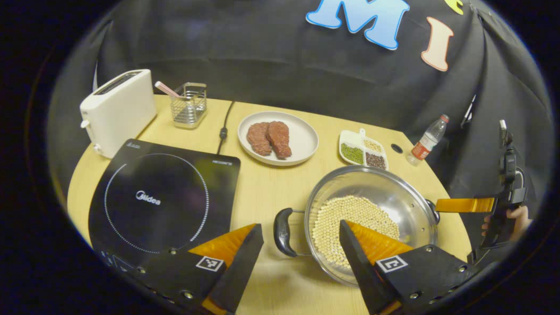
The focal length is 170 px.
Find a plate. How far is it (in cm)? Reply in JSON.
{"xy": [303, 144], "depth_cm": 45.8}
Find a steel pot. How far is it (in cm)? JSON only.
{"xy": [359, 180], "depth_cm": 33.1}
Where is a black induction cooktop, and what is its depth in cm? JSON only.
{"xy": [166, 193], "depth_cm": 20.0}
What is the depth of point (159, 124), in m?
0.377
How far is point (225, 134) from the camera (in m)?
0.385
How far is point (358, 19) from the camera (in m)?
0.423
